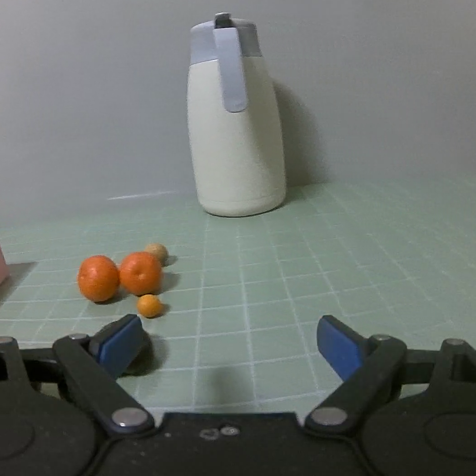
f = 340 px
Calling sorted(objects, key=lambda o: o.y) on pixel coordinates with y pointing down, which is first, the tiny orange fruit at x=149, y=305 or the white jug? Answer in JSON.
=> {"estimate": "the white jug"}
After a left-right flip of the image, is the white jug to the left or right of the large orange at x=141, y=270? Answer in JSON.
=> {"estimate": "left"}
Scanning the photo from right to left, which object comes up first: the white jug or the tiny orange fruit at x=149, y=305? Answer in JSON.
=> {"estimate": "the white jug"}
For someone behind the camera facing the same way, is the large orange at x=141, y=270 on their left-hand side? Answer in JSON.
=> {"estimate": "yes"}
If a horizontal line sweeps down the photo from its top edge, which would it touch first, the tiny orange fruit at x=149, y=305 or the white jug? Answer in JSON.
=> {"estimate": "the white jug"}
